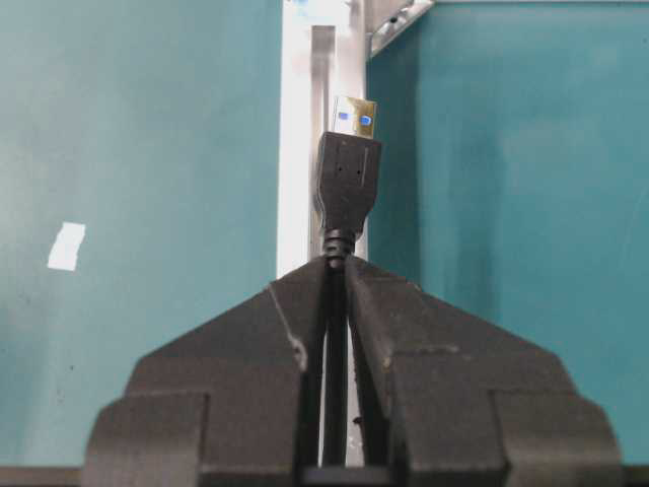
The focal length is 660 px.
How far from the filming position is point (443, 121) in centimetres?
25.4

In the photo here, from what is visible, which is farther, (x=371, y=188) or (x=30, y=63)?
(x=30, y=63)

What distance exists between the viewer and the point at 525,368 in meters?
0.079

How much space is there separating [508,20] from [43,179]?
0.193 metres

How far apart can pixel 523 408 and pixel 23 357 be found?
0.683 ft

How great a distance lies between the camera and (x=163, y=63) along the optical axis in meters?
0.264

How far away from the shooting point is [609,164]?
0.247 meters

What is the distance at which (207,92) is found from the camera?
0.260 m

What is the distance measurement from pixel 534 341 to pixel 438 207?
59 millimetres

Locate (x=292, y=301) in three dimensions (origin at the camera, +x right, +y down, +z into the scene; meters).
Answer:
(-0.005, 0.008, 0.110)

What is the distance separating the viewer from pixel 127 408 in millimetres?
71

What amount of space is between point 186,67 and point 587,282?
174mm

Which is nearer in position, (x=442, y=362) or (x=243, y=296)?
(x=442, y=362)

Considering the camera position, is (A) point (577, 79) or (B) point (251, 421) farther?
(A) point (577, 79)

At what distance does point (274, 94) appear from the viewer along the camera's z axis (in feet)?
0.850

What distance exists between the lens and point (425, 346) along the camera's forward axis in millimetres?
86

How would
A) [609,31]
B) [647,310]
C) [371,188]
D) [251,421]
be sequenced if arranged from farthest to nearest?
1. [609,31]
2. [647,310]
3. [371,188]
4. [251,421]

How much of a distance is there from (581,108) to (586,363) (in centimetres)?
9.8

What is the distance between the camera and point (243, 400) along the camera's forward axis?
0.237 feet

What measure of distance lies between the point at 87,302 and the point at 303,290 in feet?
0.480

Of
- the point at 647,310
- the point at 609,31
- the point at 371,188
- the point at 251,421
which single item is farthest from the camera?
the point at 609,31

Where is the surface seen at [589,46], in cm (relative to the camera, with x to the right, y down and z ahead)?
(10.6, -8.1, 26.0)

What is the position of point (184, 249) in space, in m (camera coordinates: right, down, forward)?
(-0.050, -0.001, 0.244)
